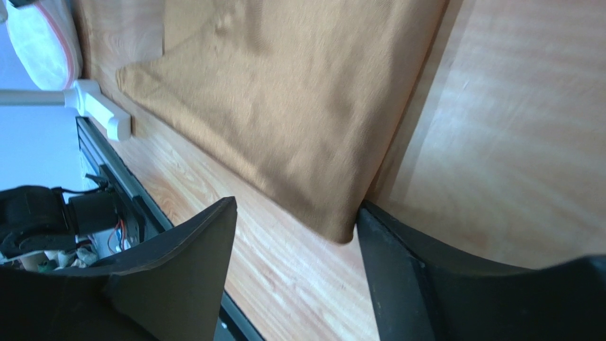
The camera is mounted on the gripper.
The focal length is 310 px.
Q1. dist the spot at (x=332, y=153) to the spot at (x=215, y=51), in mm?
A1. 128 mm or so.

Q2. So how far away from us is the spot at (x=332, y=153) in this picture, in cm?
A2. About 15.0 cm from the camera.

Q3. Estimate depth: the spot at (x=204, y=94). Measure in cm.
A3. Estimated at 22.8 cm.

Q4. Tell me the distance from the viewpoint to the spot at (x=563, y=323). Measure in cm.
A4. The depth is 3.8 cm.

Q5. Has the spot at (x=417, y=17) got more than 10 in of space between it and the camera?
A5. No.

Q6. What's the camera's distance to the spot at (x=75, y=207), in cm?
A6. I'd estimate 43.5 cm.

